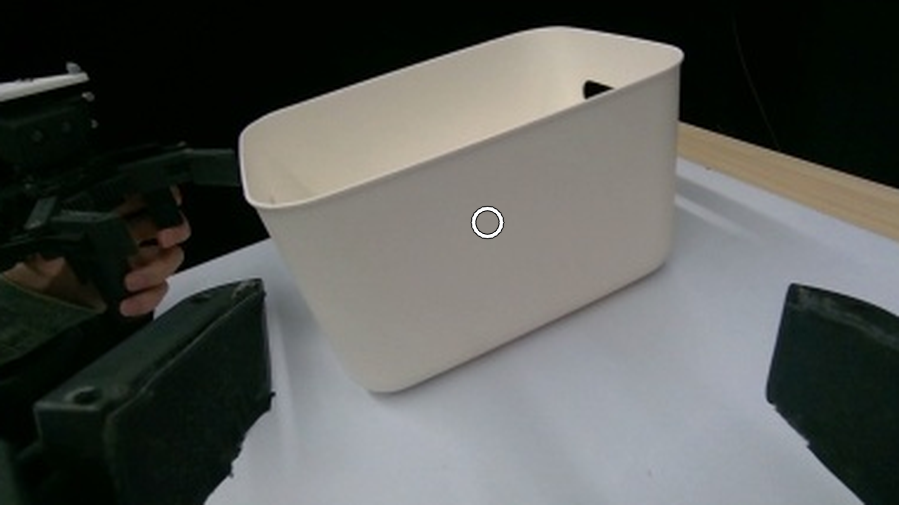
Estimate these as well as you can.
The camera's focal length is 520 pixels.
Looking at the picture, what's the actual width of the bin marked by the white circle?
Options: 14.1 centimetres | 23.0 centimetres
23.0 centimetres
